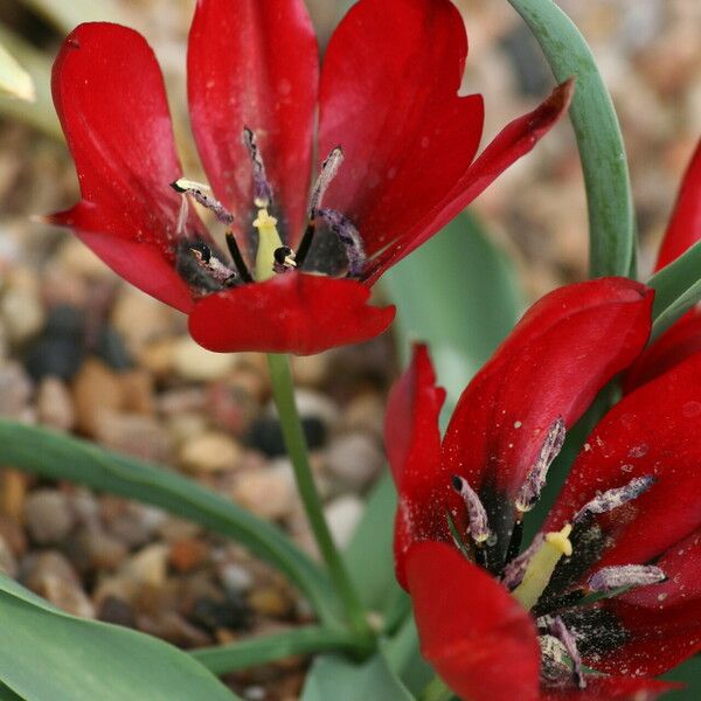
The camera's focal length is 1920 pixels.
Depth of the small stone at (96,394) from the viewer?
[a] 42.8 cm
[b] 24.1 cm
[a] 42.8 cm
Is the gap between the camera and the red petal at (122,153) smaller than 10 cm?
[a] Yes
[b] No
[b] No
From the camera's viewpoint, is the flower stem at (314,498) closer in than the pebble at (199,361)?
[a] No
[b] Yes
[b] Yes
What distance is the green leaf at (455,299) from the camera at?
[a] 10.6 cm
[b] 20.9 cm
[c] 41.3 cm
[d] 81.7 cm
[c] 41.3 cm
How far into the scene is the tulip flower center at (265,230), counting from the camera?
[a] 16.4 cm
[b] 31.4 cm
[b] 31.4 cm
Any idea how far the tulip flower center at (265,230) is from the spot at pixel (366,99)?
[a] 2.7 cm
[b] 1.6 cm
[a] 2.7 cm
